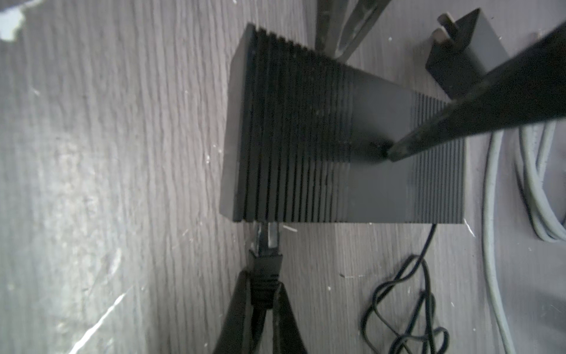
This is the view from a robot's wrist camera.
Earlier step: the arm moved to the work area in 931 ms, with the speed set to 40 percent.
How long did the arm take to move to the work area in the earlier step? It took 931 ms.
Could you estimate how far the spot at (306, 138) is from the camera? around 2.9 inches
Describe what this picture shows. Dark gripper fingers are working around a black ridged box on a grey wood-grain surface, with a plug and several cables nearby.
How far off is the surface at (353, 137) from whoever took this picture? around 3.3 inches
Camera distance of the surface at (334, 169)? around 3.1 inches
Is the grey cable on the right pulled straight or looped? The grey cable is partly looped.
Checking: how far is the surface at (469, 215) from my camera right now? around 6.7 inches
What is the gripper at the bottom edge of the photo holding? a black cable connector
